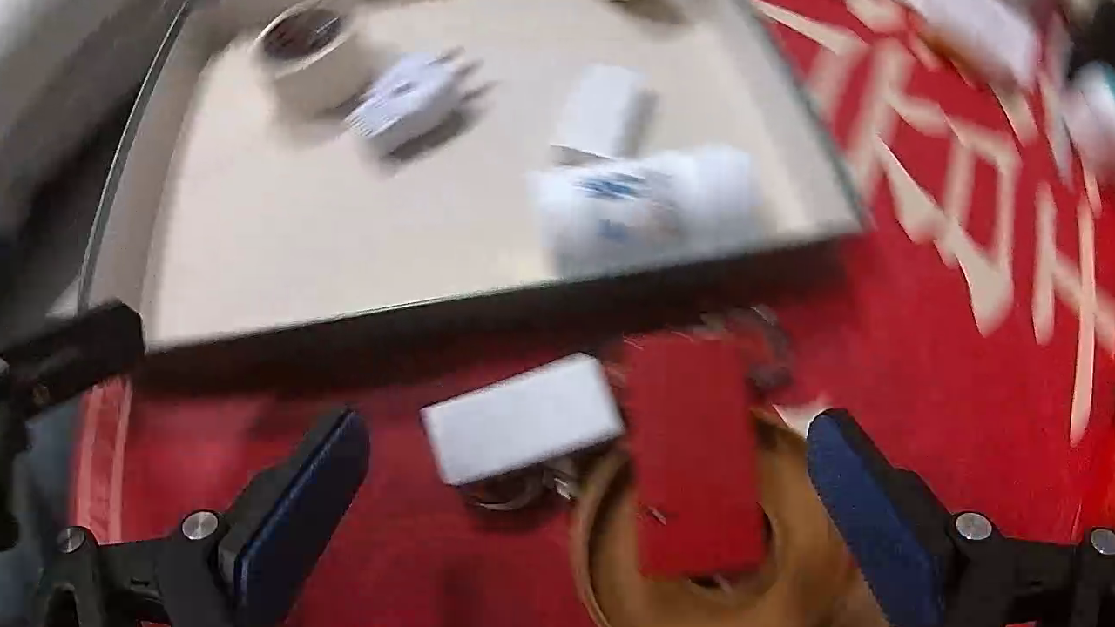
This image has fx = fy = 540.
To move the view from the tape roll near (313,57) over to the white roll near (671,206), should the camera pan left or right? right
To tow the tape roll near (313,57) farther from the white roll near (671,206), which way should the robot drag it, right or left? left
